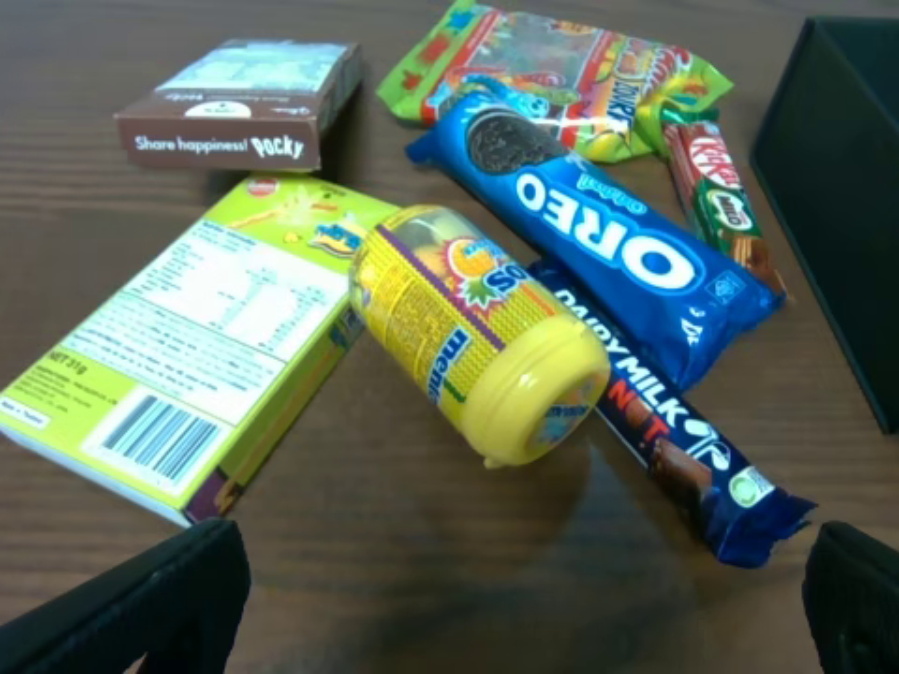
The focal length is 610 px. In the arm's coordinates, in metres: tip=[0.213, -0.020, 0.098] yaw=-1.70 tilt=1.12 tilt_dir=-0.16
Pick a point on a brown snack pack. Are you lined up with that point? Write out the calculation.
Brown snack pack: pixel (240, 115)
Spot straight below the gripper: (494, 673)
Offset right in the picture ≈ -0.110 m
Offset up in the picture ≈ 0.187 m
Picture right, in the arm's axes = (cos(yaw), sin(yaw)) = (cos(-1.70), sin(-1.70)) = (-0.129, -0.992)
Picture up, in the arm's axes = (-sin(yaw), cos(yaw)) = (0.992, -0.129)
Move = offset right × picture right + offset up × picture up = -0.110 × (-0.129, -0.992) + 0.187 × (0.992, -0.129) = (0.200, 0.085) m
Target = tip + move = (0.213, -0.020) + (0.200, 0.085) = (0.413, 0.065) m
Length of the move = √(0.200² + 0.085²) = 0.217 m
Lined up (within 0.02 m)? 0.217 ≥ 0.02, so no
